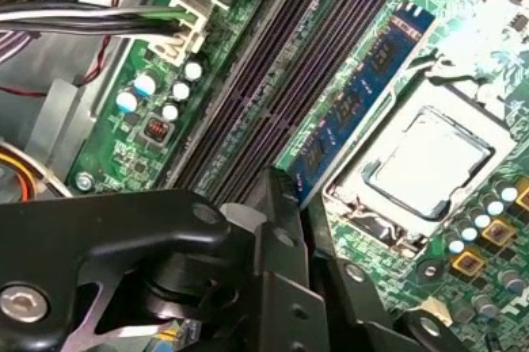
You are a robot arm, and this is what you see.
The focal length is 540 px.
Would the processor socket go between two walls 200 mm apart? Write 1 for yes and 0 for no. 1
